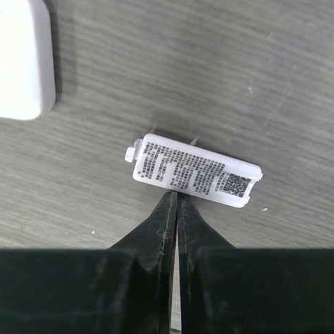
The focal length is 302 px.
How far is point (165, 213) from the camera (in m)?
0.115
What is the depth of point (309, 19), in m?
0.110
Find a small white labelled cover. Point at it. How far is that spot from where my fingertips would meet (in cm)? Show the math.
Where the fingertips would meet: pixel (176, 202), depth ≈ 14.9 cm
Small white labelled cover: pixel (195, 170), depth ≈ 13.6 cm
Forward = object depth − fingertip depth = 13.6 − 14.9 = -1.3 cm
Right of the fingertips ≈ 0.9 cm
Down from the fingertips ≈ -1.6 cm
Distance = √(forward² + right² + down²) = √((-1.3)² + 0.9² + (-1.6)²) = 2.2 cm
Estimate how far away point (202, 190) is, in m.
0.140
